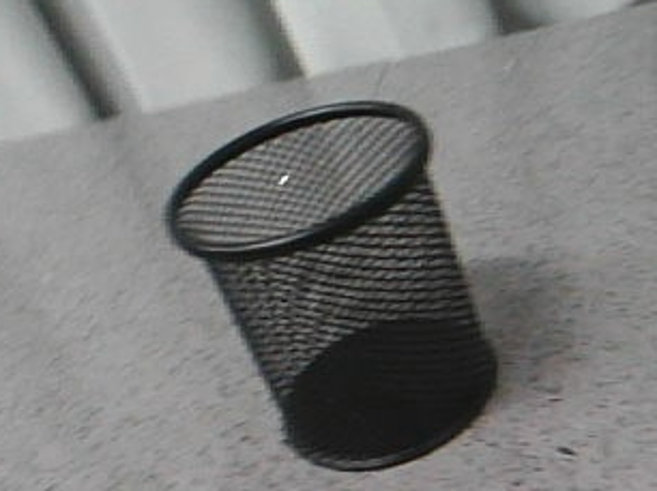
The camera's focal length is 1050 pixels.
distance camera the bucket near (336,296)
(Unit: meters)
The bucket near (336,296) sits about 0.320m away.

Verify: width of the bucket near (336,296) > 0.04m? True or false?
True.

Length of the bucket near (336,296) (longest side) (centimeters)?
Probably 12.8cm.

